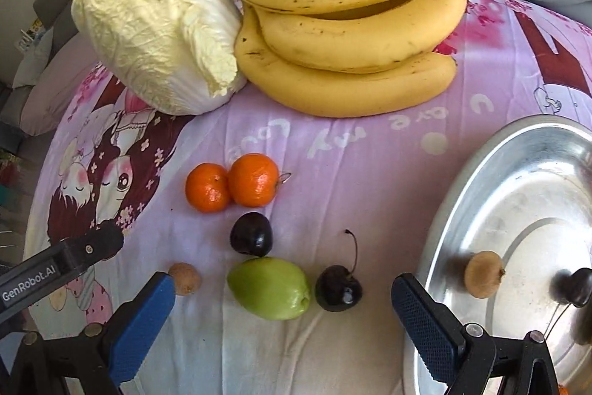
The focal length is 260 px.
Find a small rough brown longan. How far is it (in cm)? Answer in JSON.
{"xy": [186, 278], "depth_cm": 17.7}
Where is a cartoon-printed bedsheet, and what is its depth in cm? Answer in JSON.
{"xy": [319, 374], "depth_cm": 14.0}
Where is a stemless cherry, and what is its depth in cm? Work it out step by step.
Position in the image: (252, 234)
Edge pixels: (248, 254), (256, 211)
Span in pixels = sqrt((256 - 248)**2 + (254 - 211)**2) = 44 px
True span ~ 2.9 cm
Depth = focal length * true span / span in pixels = 260 * 2.9 / 44 = 17.1 cm
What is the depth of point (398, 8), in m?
0.125
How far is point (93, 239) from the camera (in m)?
0.131
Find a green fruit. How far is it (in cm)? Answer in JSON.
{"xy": [270, 291], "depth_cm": 14.2}
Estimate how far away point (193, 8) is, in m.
0.119
